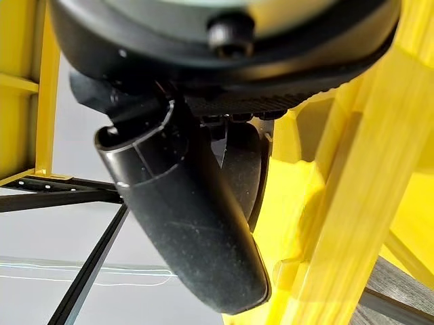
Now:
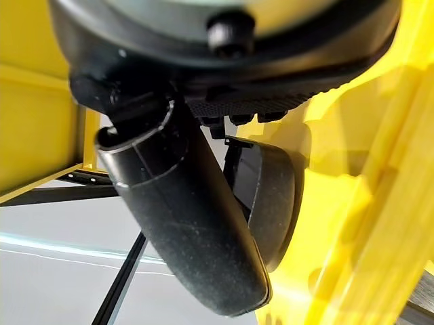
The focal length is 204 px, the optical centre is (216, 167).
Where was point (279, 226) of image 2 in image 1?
hidden
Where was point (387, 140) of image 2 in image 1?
[337, 123]
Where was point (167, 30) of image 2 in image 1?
on the gripper
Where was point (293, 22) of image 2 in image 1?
on the gripper
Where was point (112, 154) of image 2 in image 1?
on the gripper
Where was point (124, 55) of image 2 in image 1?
on the gripper
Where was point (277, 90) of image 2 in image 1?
on the gripper
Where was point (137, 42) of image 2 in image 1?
on the gripper
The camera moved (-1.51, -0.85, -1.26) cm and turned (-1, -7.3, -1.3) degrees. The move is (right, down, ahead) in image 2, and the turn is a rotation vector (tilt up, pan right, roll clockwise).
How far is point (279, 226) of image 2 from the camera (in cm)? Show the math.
In image 1: hidden, so can't triangulate
Estimated depth ≈ 18.2 cm
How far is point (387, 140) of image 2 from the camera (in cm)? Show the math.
In image 1: (337, 123)
Lens distortion: small
With the camera's turn undone = (337, 123) rotated by (1, 7.3, 1.3) degrees = (377, 118)
Parallax in y = 118 - 140 = -22 px
Pixels from centre = 118 - 167 = -49 px
Depth = (focal length * move down - pixels from centre * move ahead) / parallax = (204 * (-0.85) - (-49) * (-1.26)) / (-22) = (-173.4 - 61.74) / (-22) = -235.14 / (-22) = 10.7 cm
